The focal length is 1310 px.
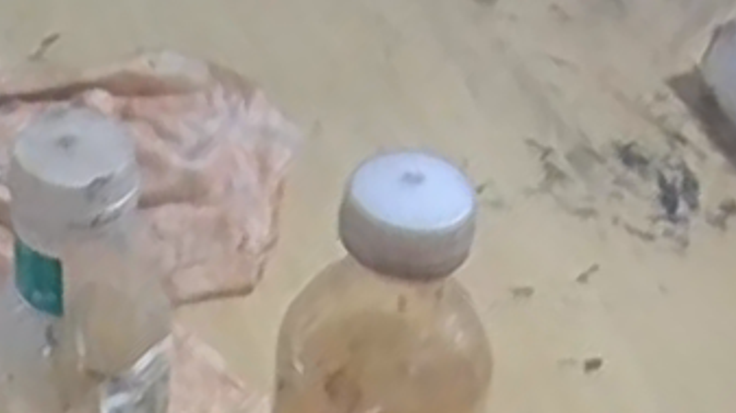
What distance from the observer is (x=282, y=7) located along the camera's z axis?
85.5 centimetres

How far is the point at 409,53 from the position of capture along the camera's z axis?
0.823m

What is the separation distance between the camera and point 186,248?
65.5cm

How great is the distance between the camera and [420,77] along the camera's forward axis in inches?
31.36

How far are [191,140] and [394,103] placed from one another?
143mm

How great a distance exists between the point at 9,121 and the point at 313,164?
6.64 inches

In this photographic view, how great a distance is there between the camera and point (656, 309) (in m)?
0.685

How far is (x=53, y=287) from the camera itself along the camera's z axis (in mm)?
414

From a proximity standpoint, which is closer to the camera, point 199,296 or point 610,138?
point 199,296

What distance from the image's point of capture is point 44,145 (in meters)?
0.397

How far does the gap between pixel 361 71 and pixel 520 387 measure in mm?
266

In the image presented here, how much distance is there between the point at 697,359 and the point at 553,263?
8.6 centimetres

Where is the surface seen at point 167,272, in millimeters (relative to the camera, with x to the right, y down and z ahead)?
(-99, 32, 641)

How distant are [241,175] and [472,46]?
214 mm

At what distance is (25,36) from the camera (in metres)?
0.789

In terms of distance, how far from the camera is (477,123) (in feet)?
2.507

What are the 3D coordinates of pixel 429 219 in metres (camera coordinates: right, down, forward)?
(0.018, 0.004, 0.386)

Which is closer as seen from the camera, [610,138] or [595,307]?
[595,307]

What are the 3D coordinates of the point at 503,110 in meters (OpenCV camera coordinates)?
(0.079, -0.056, 0.785)

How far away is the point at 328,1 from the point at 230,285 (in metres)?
0.285
